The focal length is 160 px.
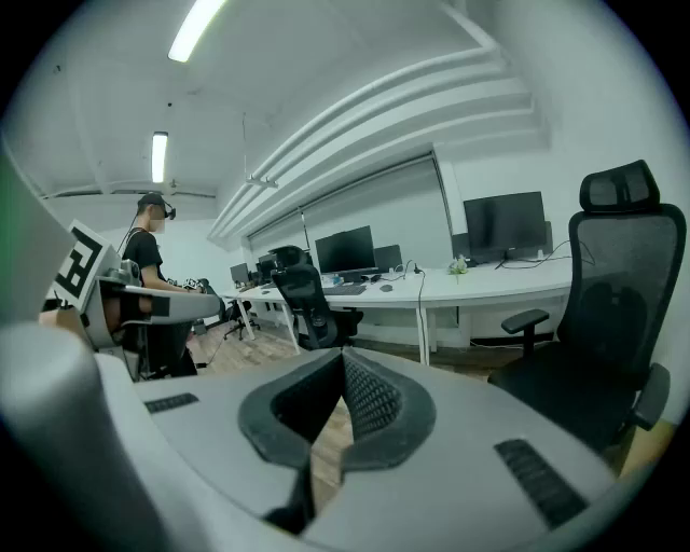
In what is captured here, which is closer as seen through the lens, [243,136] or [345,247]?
[345,247]

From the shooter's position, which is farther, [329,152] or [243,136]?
[243,136]

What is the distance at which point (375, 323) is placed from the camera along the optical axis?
1.77 meters

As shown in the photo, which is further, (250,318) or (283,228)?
(250,318)

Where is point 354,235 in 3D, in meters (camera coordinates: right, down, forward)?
(0.070, -0.273, 1.204)

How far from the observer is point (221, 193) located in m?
2.96

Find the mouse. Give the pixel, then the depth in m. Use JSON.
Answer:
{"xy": [385, 288], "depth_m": 0.976}

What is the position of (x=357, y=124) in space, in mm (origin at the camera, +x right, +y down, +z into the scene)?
(97, -1143, 1005)

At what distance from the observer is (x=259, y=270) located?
2593 mm

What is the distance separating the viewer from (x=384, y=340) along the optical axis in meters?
1.72

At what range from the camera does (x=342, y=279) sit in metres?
1.52

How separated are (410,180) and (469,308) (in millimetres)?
1282

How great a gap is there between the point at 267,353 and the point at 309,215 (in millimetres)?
1877

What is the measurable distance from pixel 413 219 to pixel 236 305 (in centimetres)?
296.6

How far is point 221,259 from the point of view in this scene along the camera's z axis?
3.20 m

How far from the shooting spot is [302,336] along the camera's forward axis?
1179 mm

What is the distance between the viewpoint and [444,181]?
105.4 cm

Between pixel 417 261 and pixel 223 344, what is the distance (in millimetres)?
3067
